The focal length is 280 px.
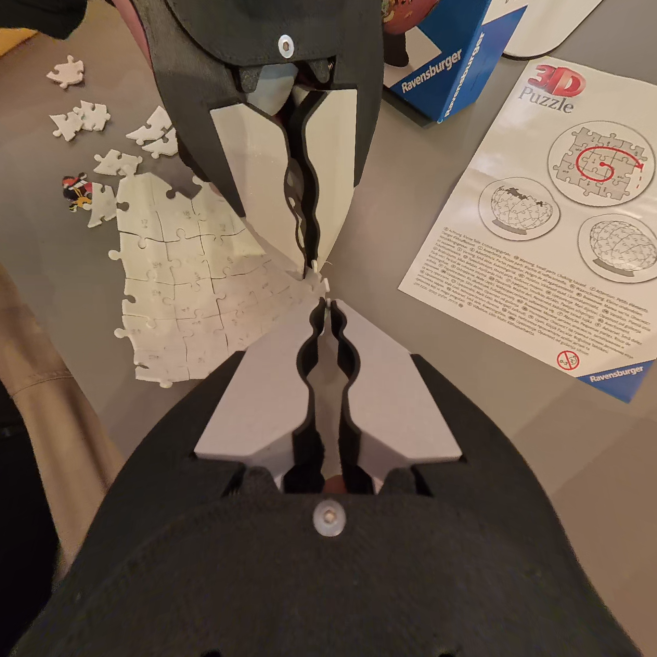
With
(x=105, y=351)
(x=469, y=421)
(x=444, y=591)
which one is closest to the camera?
(x=444, y=591)

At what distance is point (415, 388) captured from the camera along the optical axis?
0.08 m

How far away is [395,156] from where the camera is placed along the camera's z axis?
0.21 m

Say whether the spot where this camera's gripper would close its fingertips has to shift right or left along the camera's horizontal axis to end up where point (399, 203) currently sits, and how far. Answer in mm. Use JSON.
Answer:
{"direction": "right", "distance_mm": 51}

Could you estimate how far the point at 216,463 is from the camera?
6.2cm

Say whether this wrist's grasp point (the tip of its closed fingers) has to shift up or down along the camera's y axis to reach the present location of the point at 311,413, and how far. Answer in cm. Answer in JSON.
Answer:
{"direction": "down", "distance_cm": 3.7}

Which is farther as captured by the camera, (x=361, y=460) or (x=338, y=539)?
(x=361, y=460)

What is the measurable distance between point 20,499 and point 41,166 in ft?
0.92

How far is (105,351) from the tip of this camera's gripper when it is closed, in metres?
0.19

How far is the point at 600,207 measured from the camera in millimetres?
181

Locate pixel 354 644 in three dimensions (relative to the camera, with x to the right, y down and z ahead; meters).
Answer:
(0.004, 0.042, 0.037)

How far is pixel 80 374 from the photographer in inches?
8.35

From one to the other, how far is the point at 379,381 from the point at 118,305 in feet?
0.76

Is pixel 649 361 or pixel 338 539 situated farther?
pixel 649 361

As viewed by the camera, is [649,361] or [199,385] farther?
[649,361]

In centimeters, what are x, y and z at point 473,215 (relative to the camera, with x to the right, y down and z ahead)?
(10.0, -7.8, 19.1)

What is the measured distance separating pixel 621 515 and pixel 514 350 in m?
0.10

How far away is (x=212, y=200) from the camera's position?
0.19 m

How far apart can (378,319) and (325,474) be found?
0.11 meters

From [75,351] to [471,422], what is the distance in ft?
0.91

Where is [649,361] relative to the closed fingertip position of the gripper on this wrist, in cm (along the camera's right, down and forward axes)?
(18.7, 3.4, 0.8)

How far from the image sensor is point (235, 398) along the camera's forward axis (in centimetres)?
7.8

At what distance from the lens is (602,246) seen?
0.569 ft

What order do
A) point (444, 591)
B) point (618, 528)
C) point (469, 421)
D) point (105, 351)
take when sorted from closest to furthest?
point (444, 591) < point (469, 421) < point (618, 528) < point (105, 351)

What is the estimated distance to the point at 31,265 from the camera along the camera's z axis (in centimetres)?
23.7

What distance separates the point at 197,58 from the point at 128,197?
0.10m

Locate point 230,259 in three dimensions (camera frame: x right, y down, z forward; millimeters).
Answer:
(-68, -48, 192)
